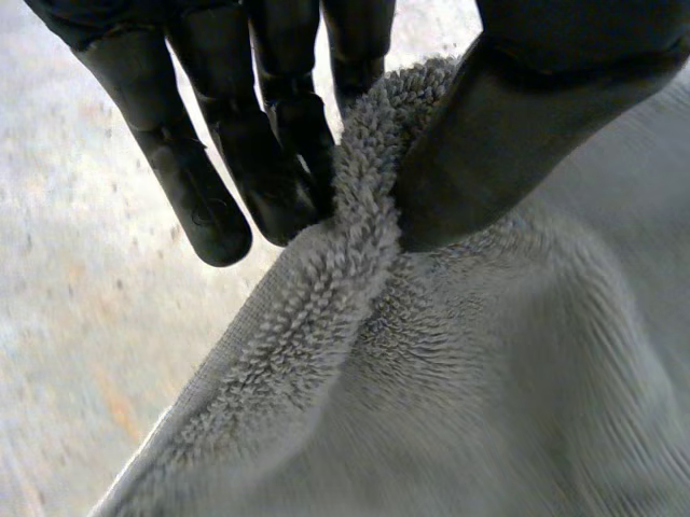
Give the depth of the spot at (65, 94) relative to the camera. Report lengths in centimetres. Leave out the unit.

58.0

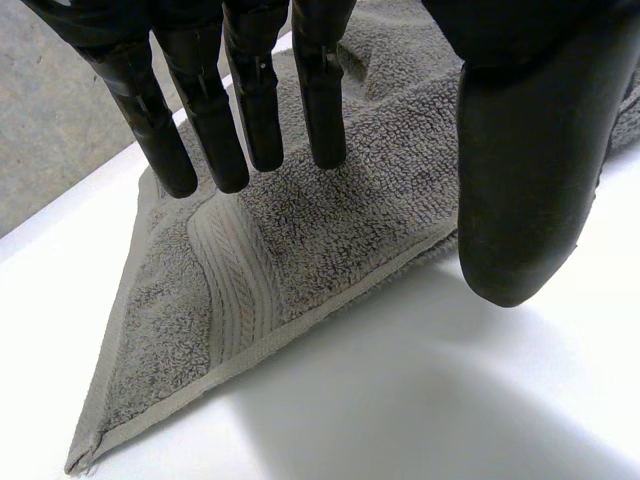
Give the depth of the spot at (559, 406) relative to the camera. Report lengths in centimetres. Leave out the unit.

9.8

